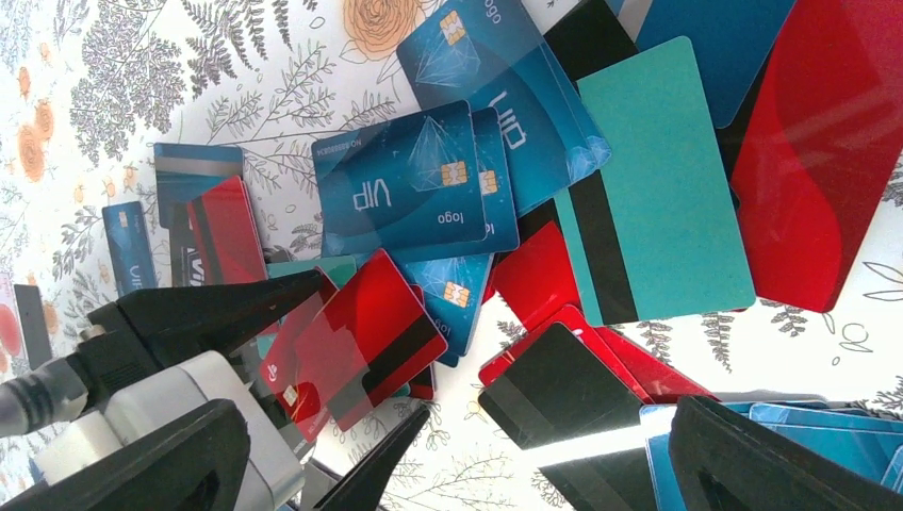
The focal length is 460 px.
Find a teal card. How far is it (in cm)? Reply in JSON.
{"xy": [650, 229], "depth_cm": 15.1}
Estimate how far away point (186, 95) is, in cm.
26.3
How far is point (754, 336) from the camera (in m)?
0.145
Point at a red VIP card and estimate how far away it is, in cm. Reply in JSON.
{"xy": [822, 143], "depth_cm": 12.7}
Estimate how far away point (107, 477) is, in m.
0.063
